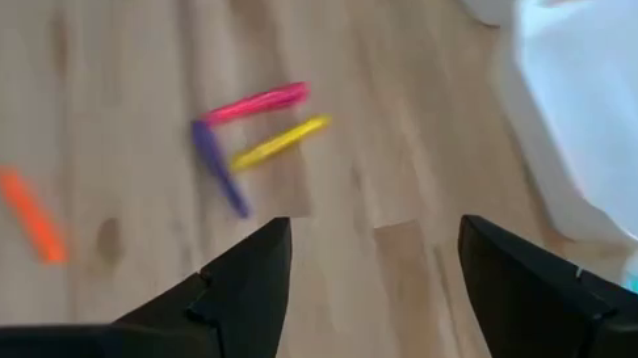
how far left-right is the orange marker at pixel x=15, y=190 relative to the hand
Give it in m. Use signs: + is left. +0.254
What's the approach-axis offset to the yellow marker at pixel x=289, y=138 from the fingertips in m? 0.228
Compared with the jaws, is the yellow marker at pixel x=289, y=138 on the left or the right? left
How far does the pink marker at pixel x=275, y=100 sit to either side of the jaws in m? Positive means left. +0.063
If the end effector travels 0.12 m straight along where it's pointed, does it stop short of the pink marker at pixel x=275, y=100? Yes
